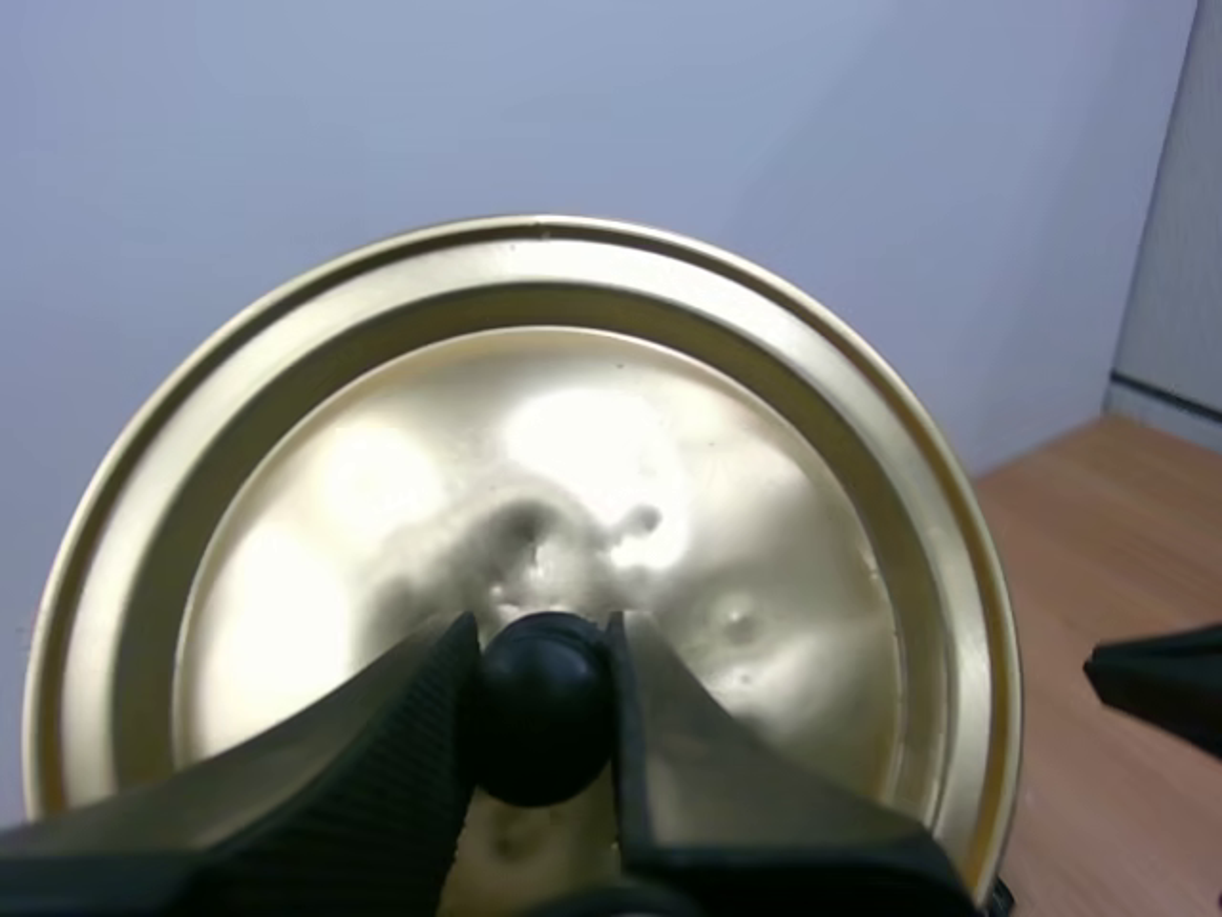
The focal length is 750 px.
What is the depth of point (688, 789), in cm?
6.1
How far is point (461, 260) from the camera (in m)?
0.158
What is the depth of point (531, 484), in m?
0.156
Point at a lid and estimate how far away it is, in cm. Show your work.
Location: (506, 419)
Edges: (87, 495), (1002, 579)
Size in pixels = √((1002 - 87)² + (579 - 495)²) = 919 px
Physical size ≈ 18.2 cm
Distance = focal length · physical size / size in pixels = 750 · 18.2 / 919 = 14.9 cm
